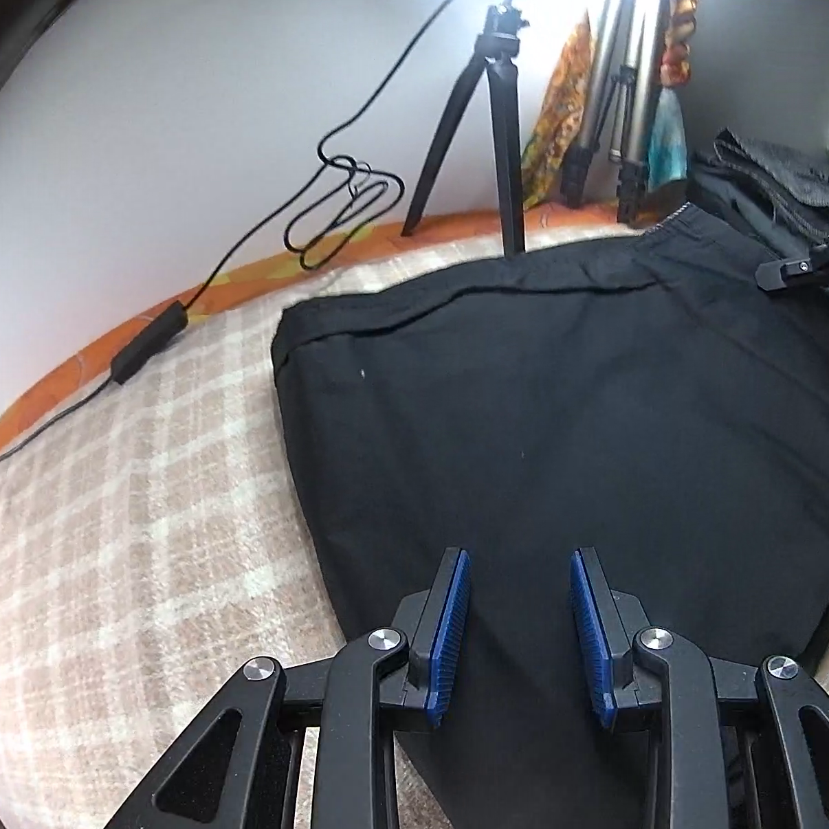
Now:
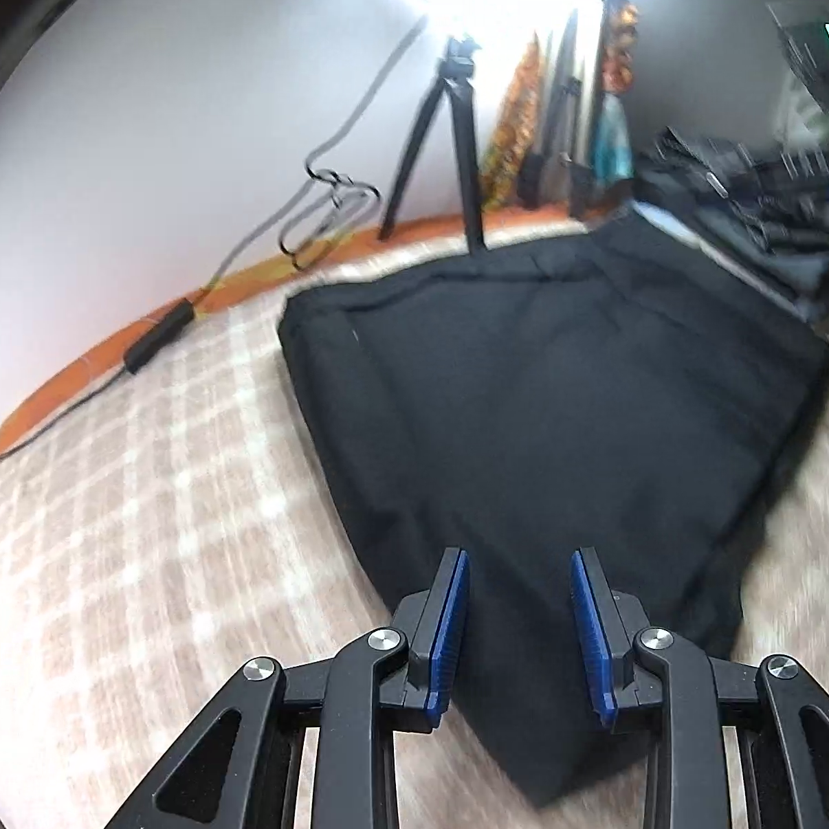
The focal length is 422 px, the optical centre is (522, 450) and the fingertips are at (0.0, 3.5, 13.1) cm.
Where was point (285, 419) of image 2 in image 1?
[276, 462]
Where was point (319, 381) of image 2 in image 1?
[315, 421]
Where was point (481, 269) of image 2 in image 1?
[518, 281]
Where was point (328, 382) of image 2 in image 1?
[325, 425]
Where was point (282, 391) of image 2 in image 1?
[274, 425]
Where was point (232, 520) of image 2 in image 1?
[211, 589]
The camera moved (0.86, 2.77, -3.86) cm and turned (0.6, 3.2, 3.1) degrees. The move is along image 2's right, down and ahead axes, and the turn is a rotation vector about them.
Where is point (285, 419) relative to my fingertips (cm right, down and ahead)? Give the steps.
In image 1: (276, 462)
Lens distortion: too large to triangulate
Depth by eye ≈ 18.0 cm
Right of the camera ≈ -11.4 cm
Down from the camera ≈ -1.5 cm
Offset = (right, down, depth) - fingertips = (-11.4, -1.5, 18.0) - (0.0, 3.5, 13.1) = (-11.4, -5.0, 4.9) cm
Between the fingers? no
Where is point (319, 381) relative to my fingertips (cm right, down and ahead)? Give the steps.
In image 1: (315, 421)
Lens distortion: too large to triangulate
Depth by eye ≈ 17.6 cm
Right of the camera ≈ -9.3 cm
Down from the camera ≈ -3.2 cm
Offset = (right, down, depth) - fingertips = (-9.3, -3.2, 17.6) - (0.0, 3.5, 13.1) = (-9.3, -6.7, 4.5) cm
Between the fingers? no
